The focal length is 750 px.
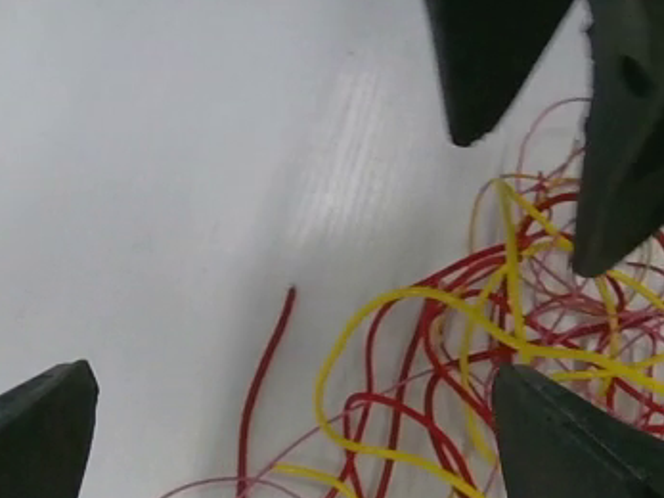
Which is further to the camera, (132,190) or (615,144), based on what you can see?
(132,190)

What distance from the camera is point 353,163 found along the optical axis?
1.026ft

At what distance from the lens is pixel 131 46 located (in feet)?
1.07

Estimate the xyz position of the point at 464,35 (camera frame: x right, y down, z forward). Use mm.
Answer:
(34, -54, 195)

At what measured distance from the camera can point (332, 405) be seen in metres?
0.28

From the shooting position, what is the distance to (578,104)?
12.66 inches

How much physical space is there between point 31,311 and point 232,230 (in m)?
0.09

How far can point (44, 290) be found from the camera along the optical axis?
296 mm

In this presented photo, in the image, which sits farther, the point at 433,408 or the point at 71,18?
the point at 71,18

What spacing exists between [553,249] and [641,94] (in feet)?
0.57

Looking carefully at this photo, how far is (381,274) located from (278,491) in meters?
0.09

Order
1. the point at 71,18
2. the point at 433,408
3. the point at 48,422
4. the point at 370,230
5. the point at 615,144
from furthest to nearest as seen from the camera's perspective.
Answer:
1. the point at 71,18
2. the point at 370,230
3. the point at 433,408
4. the point at 615,144
5. the point at 48,422

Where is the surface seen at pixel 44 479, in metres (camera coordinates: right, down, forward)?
(-0.048, 0.038, 0.122)

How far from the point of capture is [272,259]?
30.0 cm

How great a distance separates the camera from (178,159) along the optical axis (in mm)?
312

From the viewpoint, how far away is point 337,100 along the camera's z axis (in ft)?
1.05

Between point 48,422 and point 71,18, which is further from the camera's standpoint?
point 71,18

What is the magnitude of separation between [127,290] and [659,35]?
0.23 m

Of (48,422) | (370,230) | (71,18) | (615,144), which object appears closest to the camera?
(48,422)

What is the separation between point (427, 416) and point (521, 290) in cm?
6.3

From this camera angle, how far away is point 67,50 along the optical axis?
326mm

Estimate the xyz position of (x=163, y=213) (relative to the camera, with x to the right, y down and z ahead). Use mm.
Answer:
(-69, -14, 305)
